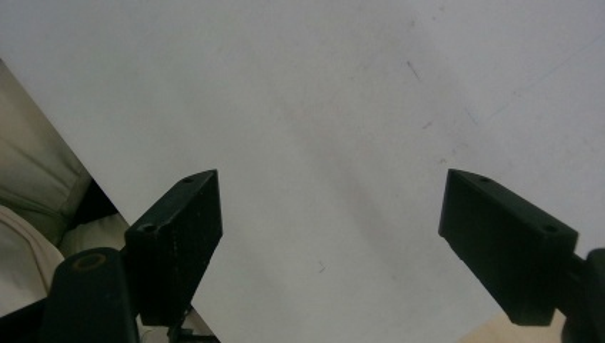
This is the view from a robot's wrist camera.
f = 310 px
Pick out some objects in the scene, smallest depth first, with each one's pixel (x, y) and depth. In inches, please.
1. beige fabric: [29, 262], 12.4 in
2. beige fabric: [42, 179], 14.4 in
3. beige fabric: [107, 232], 14.8 in

